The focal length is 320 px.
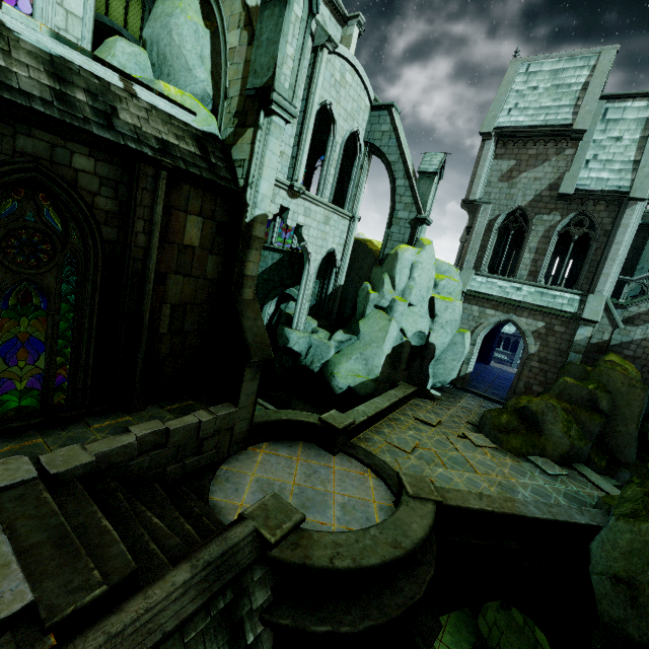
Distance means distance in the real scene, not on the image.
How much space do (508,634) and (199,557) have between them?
13429mm

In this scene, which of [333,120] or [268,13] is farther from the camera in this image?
[333,120]

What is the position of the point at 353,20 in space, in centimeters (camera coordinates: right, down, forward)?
(175, -1838, 1964)

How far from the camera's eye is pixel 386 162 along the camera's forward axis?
61.5 ft

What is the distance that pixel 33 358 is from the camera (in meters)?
8.59

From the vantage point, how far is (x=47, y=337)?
20.9ft

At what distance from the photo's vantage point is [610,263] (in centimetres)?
1723

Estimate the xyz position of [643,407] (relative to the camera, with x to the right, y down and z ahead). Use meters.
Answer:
(14.05, 3.64, 14.30)

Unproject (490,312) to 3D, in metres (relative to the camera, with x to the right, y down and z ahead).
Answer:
(10.31, -0.73, 20.19)

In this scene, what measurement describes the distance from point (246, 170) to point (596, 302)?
19.1 metres

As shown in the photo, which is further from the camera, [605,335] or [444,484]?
[605,335]

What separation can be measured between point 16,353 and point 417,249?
16.6 metres

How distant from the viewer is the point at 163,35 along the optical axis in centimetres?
899

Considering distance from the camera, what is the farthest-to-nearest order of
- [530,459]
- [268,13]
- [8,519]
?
1. [530,459]
2. [268,13]
3. [8,519]

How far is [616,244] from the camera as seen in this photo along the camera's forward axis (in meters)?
17.1

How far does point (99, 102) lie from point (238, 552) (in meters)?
8.76

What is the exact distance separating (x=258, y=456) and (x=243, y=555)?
4.22 metres

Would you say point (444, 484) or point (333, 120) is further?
point (333, 120)

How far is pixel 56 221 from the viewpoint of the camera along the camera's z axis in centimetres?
746

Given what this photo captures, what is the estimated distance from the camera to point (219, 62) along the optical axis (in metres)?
9.85

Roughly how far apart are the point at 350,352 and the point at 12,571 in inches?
565

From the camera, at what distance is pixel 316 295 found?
2191 cm

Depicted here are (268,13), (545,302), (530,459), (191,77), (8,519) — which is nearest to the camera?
(8,519)
